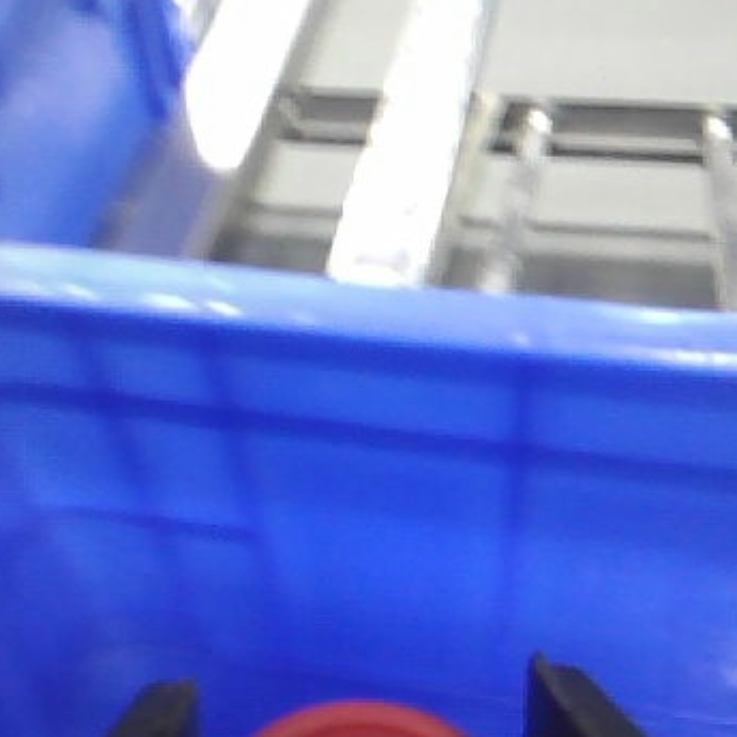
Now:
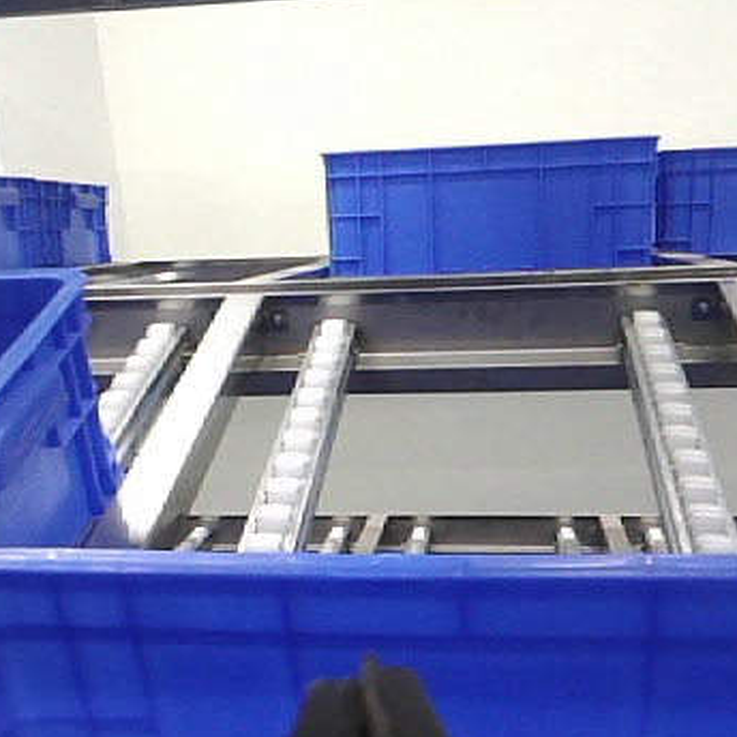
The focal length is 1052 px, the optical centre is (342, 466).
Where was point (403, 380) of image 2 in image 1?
out of view
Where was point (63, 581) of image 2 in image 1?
[97, 325]
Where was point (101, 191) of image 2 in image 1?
out of view
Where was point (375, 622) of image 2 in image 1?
[693, 443]
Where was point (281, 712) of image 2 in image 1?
[476, 546]
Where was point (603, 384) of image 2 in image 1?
out of view
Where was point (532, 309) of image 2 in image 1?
out of view
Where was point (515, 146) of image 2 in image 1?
out of view
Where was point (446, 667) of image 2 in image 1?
out of view
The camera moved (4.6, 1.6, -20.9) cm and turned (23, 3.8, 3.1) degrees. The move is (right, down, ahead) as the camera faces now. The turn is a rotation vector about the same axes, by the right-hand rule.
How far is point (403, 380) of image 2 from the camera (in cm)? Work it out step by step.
Same point in image 1: out of view, so can't triangulate
Estimated depth ≈ 108.0 cm
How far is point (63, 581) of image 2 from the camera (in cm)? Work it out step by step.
Same point in image 1: (97, 325)
Lens distortion: small
With the camera's turn undone = (97, 325) rotated by (-23, -3.8, -3.1) degrees = (17, 773)
Parallax in y = 773 − 581 = 192 px
Pixels from centre = 773 − 466 = 307 px
Depth = (focal length × move down − pixels from centre × move ahead) ÷ parallax = (1052 × 1.6 − 307 × (-20.9)) ÷ 192 = (1683.2 − (-6416.3)) ÷ 192 = 8099.5 ÷ 192 = 42.2 cm
